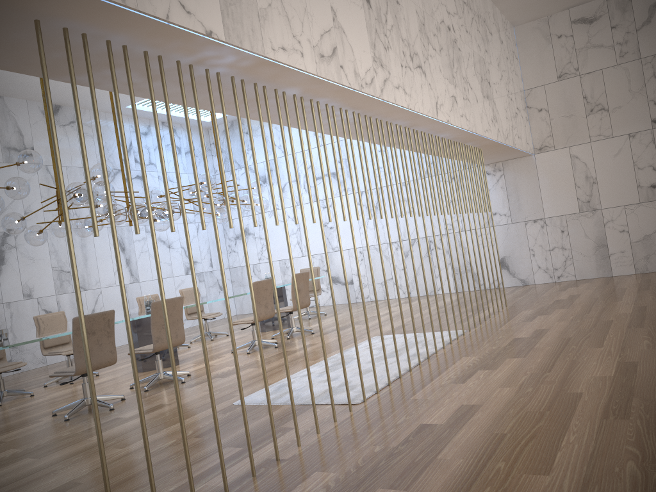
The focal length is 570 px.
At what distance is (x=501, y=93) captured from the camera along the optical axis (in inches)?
364

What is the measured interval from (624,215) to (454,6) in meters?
5.27

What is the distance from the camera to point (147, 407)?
5595 millimetres

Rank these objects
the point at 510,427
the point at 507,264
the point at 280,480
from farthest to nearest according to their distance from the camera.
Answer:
the point at 507,264 → the point at 510,427 → the point at 280,480

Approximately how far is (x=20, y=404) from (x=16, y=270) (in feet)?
13.3

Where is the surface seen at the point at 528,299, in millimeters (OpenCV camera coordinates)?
(3219, 857, 9105)

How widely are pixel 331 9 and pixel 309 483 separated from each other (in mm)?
3406

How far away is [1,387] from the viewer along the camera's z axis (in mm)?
7278

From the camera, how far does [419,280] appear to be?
40.5 ft

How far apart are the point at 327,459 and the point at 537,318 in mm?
4618

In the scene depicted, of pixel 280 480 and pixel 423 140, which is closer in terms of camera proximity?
pixel 280 480

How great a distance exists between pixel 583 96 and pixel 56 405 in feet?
32.4

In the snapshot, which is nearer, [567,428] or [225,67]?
[567,428]

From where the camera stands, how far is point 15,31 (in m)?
2.71

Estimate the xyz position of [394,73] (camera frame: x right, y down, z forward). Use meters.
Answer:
(0.63, -1.63, 5.37)

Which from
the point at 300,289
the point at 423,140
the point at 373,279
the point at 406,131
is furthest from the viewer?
the point at 300,289

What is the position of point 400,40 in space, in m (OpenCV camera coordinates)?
(0.71, -2.03, 5.61)

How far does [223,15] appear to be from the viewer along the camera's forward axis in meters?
3.24

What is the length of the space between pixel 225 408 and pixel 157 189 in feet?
17.2

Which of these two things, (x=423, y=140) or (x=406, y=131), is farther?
(x=423, y=140)

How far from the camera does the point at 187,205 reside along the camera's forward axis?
14.0m

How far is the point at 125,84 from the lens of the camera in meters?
3.65

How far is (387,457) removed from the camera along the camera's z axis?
3293mm
